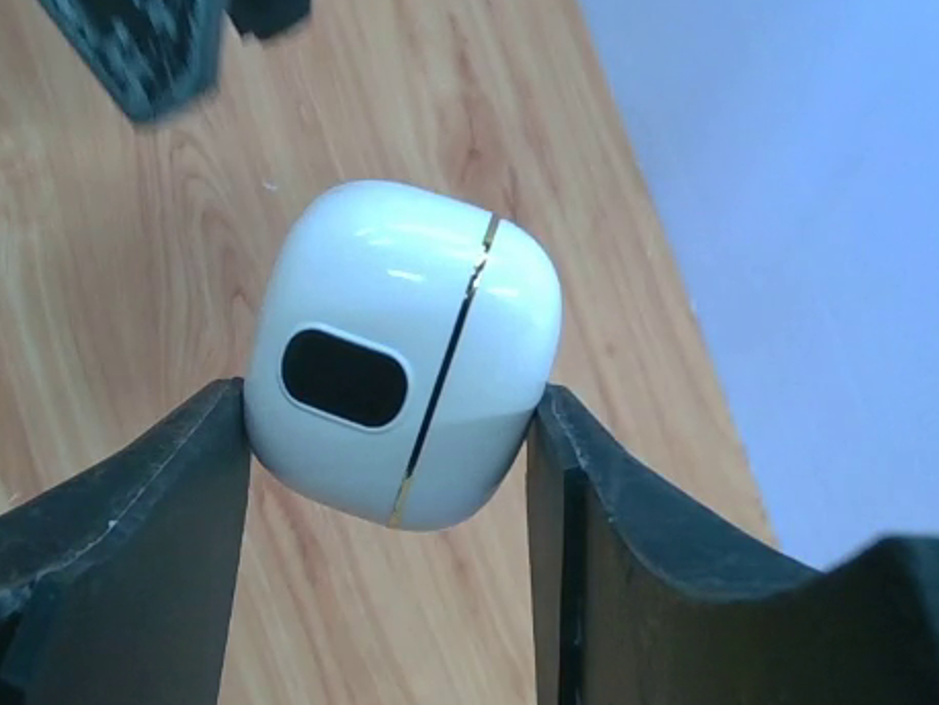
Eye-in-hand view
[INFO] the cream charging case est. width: 4 centimeters
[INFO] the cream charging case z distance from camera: 12 centimeters
